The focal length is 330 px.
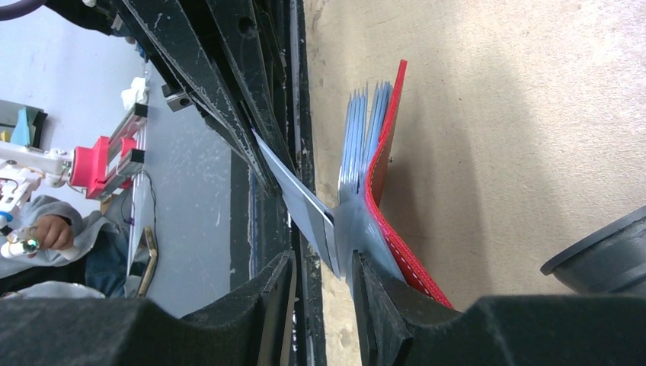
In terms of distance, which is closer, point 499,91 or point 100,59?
point 499,91

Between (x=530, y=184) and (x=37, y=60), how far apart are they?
312.9 cm

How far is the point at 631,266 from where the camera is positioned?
0.298ft

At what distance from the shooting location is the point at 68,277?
94.0 centimetres

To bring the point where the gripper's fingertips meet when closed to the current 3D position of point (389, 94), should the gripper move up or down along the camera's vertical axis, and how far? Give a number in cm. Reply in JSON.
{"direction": "up", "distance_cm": 7.9}

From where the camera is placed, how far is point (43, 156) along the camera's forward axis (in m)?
0.831

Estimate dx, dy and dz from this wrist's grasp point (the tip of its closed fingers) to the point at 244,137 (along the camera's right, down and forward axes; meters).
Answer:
(-0.040, -0.060, 0.019)

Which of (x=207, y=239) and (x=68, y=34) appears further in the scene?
(x=68, y=34)

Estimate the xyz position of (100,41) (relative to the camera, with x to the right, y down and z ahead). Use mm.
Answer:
(-1659, -1052, 2368)

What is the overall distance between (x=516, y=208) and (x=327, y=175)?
0.156 metres

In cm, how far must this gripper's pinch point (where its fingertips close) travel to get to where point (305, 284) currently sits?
16.2

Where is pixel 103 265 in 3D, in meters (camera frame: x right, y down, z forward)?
(-0.661, 0.231, 0.958)

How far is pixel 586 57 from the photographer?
161 mm

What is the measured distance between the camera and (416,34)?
23.8 cm

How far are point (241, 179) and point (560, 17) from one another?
0.323m

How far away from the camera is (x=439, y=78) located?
220 mm

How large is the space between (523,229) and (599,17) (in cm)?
11.0

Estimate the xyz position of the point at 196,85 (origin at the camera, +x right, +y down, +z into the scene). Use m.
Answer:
(-0.063, -0.048, 0.156)

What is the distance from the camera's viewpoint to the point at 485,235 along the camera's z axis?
187mm

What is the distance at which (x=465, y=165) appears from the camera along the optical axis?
20.0 centimetres

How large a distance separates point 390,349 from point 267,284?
0.042 m

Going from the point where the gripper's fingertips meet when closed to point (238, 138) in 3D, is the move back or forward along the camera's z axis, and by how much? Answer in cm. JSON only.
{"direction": "forward", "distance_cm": 1.8}

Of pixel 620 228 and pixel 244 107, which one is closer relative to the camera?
pixel 620 228

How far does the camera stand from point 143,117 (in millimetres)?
747

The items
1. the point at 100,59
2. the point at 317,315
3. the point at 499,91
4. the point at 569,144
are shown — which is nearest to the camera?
the point at 569,144

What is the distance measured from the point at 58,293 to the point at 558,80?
115.5 centimetres

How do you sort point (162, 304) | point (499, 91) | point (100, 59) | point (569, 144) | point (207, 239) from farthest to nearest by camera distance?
1. point (100, 59)
2. point (162, 304)
3. point (207, 239)
4. point (499, 91)
5. point (569, 144)
